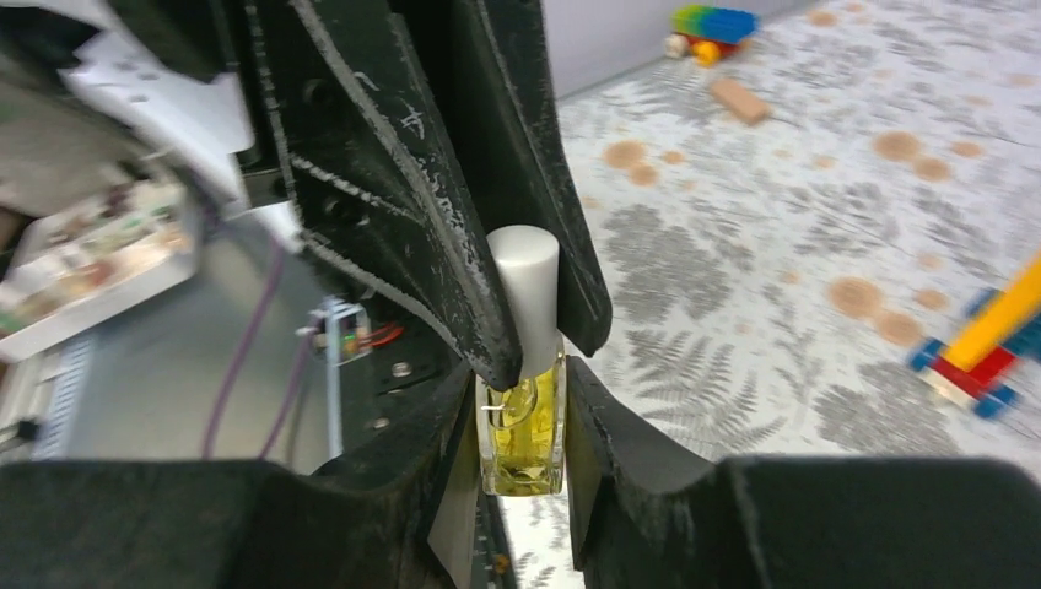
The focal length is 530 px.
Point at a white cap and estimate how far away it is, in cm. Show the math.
Location: (526, 246)
Opposite edges: (520, 225), (552, 362)
Size in pixels = √((552 − 520)² + (362 − 225)²) = 141 px
True size ≈ 3.0 cm
Distance from the camera = focal length × true size / size in pixels = 530 × 3.0 / 141 = 11.3 cm
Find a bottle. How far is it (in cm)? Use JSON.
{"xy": [518, 411], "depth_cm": 11.7}
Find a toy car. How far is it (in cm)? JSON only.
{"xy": [710, 36], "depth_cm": 61.7}
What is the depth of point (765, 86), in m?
0.598
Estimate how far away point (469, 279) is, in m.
0.102
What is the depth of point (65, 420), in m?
0.617
